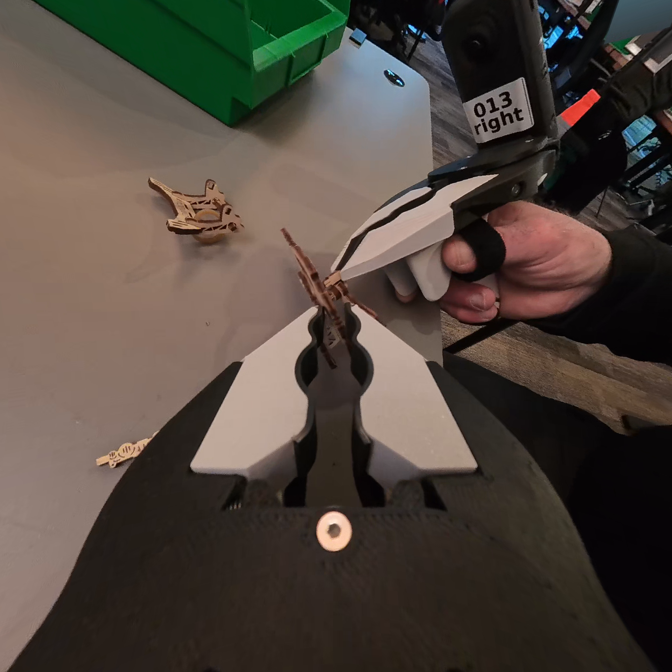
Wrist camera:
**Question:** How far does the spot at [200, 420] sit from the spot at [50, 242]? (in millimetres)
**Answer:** 150 mm

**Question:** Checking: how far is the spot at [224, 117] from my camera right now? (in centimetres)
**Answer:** 22.6 cm

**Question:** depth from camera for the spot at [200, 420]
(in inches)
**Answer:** 2.9 in

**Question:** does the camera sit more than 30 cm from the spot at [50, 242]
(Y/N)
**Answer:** N

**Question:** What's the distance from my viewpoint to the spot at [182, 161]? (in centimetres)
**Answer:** 20.0 cm

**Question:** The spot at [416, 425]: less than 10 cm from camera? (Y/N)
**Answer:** Y

